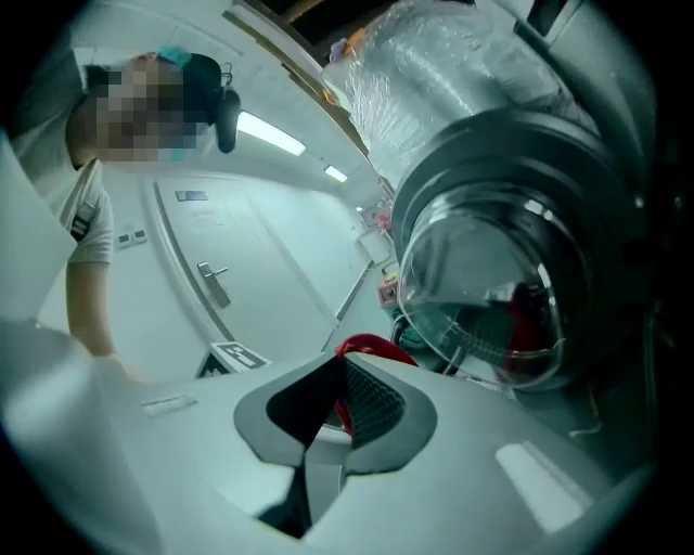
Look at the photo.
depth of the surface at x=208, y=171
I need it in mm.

Around 1224 mm.

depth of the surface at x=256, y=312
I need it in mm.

Around 1117 mm.

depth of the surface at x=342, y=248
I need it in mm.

Around 2890 mm.

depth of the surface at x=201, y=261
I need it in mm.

Around 912 mm.

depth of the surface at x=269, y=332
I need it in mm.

Around 1133 mm.

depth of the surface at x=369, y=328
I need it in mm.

Around 1383 mm.

